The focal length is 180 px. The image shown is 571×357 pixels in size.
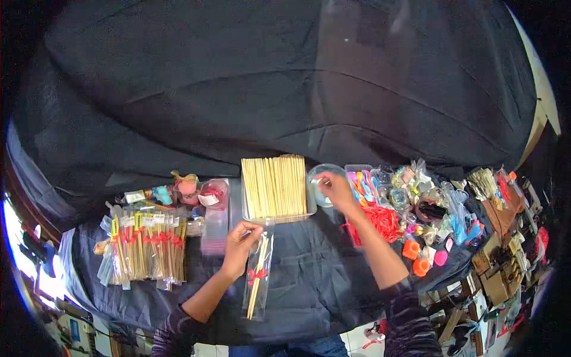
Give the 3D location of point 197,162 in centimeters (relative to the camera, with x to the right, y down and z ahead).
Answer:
(-25.4, -5.3, 49.2)

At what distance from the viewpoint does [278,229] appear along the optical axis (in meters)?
0.499

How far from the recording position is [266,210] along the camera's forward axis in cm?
51.2

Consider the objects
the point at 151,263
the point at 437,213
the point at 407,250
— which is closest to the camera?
the point at 151,263

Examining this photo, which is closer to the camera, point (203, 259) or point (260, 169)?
point (203, 259)

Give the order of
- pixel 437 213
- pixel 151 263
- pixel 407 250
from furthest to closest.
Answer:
pixel 437 213 > pixel 407 250 > pixel 151 263

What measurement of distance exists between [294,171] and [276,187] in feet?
0.239

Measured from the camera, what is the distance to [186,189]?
0.489m

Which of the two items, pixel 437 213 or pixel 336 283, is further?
pixel 437 213

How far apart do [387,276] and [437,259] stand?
12.20 inches

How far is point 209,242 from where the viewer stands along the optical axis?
0.448 m

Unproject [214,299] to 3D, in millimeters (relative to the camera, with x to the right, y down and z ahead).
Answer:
(-143, 242, 294)

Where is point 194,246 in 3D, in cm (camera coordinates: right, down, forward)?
(-24.0, 17.8, 42.6)

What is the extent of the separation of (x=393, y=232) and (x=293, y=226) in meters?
0.297

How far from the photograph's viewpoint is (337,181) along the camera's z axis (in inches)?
16.29

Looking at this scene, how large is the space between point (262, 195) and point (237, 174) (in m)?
0.114

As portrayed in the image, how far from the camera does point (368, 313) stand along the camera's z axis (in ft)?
1.059

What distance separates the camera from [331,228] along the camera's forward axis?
49.6 cm

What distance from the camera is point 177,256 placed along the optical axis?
1.278ft

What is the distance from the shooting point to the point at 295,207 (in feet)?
1.709

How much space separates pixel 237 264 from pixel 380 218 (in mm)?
399

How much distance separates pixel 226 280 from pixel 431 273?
60.0cm
